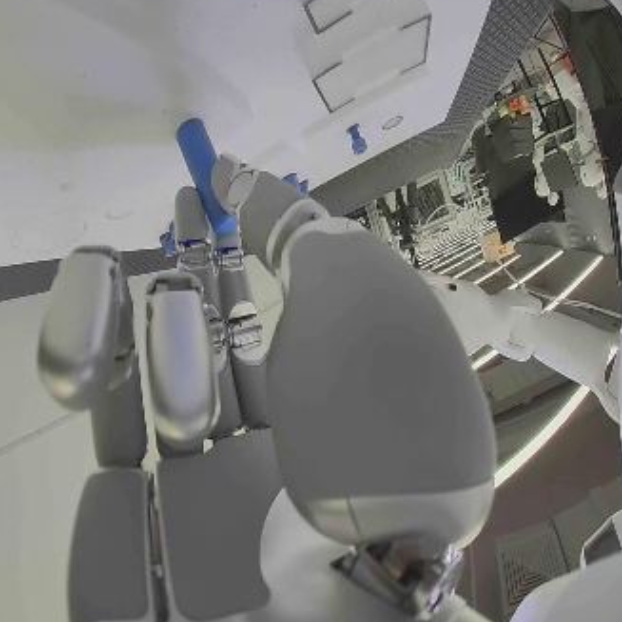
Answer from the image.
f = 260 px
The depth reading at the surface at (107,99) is 7.4 centimetres.
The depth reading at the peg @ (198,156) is 11.2 centimetres.
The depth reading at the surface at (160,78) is 8.1 centimetres.
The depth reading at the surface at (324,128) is 18.6 centimetres.
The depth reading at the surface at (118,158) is 11.2 centimetres.
